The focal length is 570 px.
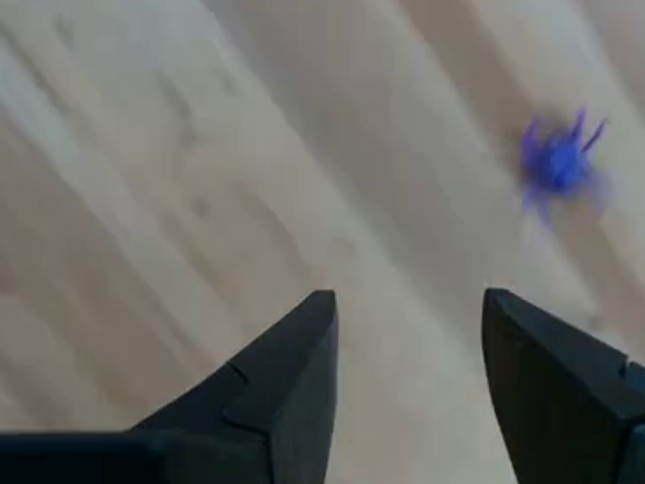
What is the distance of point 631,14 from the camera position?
0.525ft

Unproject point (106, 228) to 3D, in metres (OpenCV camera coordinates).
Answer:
(-0.058, -0.004, 0.158)

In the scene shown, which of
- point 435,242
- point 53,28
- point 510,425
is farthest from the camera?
point 435,242

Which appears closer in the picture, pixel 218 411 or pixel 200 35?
pixel 218 411

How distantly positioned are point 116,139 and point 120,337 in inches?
2.15

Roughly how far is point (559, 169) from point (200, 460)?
15.4 centimetres

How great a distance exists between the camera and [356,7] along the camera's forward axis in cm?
15.3

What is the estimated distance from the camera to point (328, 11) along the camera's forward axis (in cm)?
15.2

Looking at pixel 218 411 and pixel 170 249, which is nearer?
pixel 218 411

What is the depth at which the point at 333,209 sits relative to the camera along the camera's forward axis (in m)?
0.163

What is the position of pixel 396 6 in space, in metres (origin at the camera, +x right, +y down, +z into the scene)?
(0.021, -0.065, 0.154)

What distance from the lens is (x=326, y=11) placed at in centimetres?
15.2

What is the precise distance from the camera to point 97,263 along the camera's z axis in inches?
6.28

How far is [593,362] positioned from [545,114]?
0.110 meters

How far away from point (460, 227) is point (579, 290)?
4.5 centimetres

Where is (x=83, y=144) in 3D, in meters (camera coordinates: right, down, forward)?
(-0.063, -0.026, 0.153)

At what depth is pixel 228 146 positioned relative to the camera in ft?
0.515

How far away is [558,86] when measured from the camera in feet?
0.532

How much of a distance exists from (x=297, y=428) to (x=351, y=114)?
10.7 cm

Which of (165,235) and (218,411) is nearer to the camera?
(218,411)

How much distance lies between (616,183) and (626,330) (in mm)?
49

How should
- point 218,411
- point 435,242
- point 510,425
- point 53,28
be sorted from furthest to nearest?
point 435,242 → point 53,28 → point 510,425 → point 218,411

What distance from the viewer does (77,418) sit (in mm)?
167
